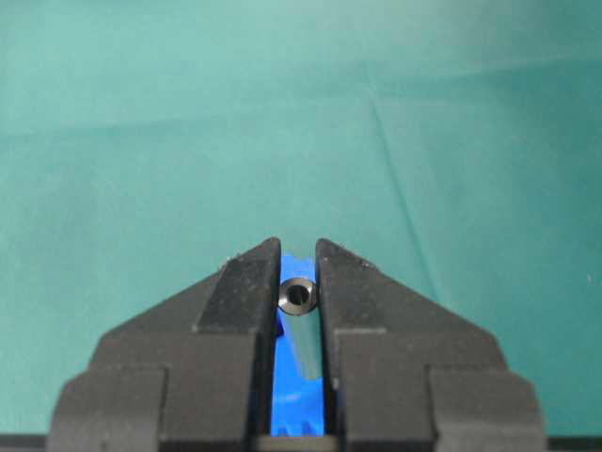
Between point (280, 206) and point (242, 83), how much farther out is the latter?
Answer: 5.1 cm
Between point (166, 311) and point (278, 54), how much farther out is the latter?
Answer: 27.7 cm
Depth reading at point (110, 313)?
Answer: 28.2 cm
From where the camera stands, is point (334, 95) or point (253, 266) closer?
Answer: Point (253, 266)
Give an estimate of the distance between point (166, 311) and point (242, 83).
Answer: 28.3 cm
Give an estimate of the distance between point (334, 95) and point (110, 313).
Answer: 17.8 cm
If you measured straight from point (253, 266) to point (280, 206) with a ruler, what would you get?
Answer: 18.9 cm
